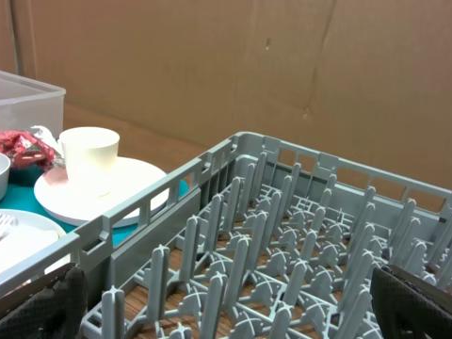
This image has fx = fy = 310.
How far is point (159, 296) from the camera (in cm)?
25.6
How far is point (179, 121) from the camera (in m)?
0.72
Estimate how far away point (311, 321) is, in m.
0.30
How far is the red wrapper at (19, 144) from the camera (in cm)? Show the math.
Real size ≈ 4.4 cm
Opposite edges: (11, 159), (27, 132)
Apparent size = √((27 − 11)² + (159 − 132)²) = 31 px
Depth = focal length × real size ÷ apparent size = 310 × 4.4 ÷ 31 = 44.0 cm
